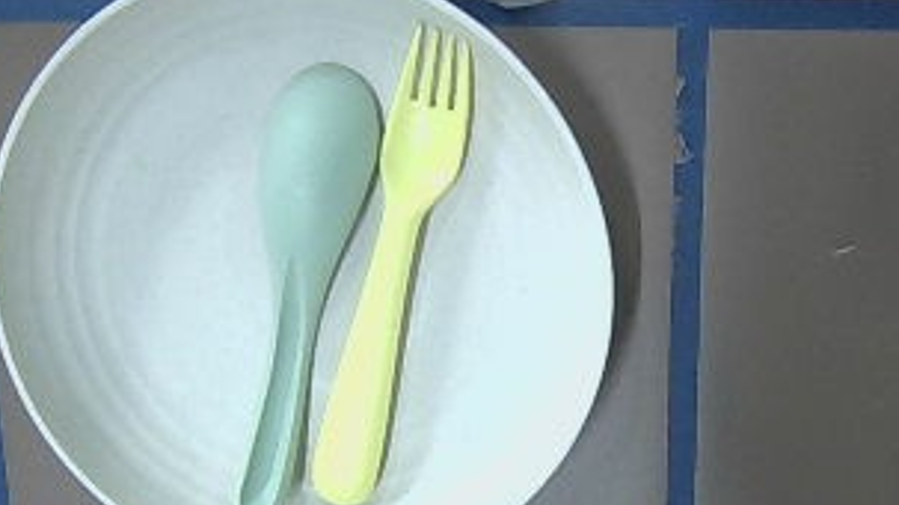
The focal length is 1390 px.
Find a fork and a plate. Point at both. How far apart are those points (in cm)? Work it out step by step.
Fork: at (387, 280), depth ≈ 45.1 cm
Plate: at (120, 292), depth ≈ 46.4 cm
Difference in the image plane ≈ 9.2 cm
Depth difference = 46.4 − 45.1 = 1.3 cm
Distance = √(difference in the image plane² + depth difference²) = √(9.2² + 1.3²) = 9.3 cm
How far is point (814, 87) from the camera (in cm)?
43.9
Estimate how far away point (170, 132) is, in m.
0.450
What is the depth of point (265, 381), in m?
0.473
